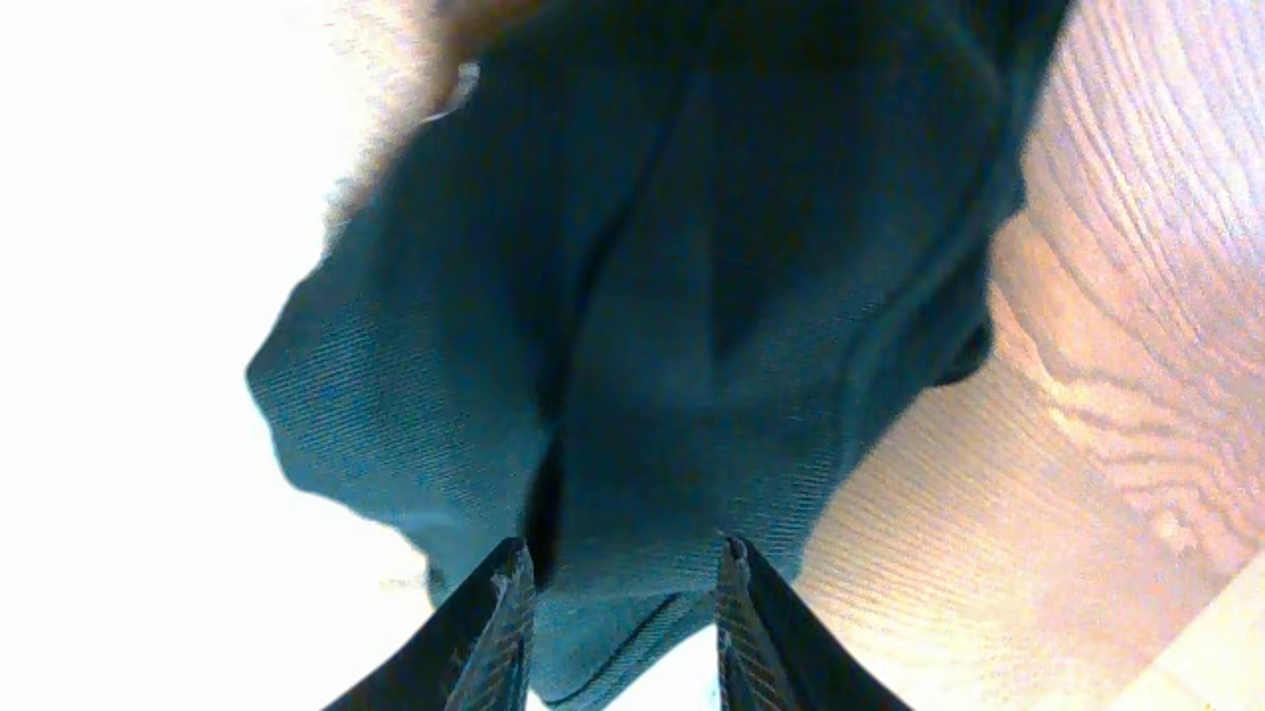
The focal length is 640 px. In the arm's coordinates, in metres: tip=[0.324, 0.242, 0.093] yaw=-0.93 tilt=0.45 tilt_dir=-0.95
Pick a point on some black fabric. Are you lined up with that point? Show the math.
Black fabric: at (647, 279)
Going straight down, the gripper lands at: (513, 407)
Gap right in the picture ≈ 0.035 m
Gap up in the picture ≈ 0.024 m
Picture right, in the arm's axes = (cos(yaw), sin(yaw)) = (cos(-0.93), sin(-0.93)) = (0.598, -0.802)
Picture up, in the arm's axes = (-sin(yaw), cos(yaw)) = (0.802, 0.598)
Move = gap right × picture right + gap up × picture up = 0.035 × (0.598, -0.802) + 0.024 × (0.802, 0.598) = (0.040, -0.014) m
Target = tip + move = (0.324, 0.242) + (0.040, -0.014) = (0.364, 0.228) m
Distance to move = √(0.040² + (-0.014)²) = 0.042 m
Lined up (within 0.02 m)? 0.042 ≥ 0.02, so no
